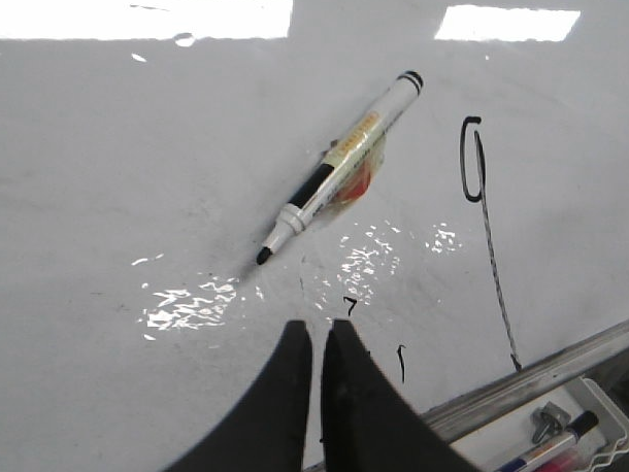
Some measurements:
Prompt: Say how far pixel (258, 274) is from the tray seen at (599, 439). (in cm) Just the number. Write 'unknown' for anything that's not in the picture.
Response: 44.4

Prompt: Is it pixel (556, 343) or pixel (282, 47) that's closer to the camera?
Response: pixel (282, 47)

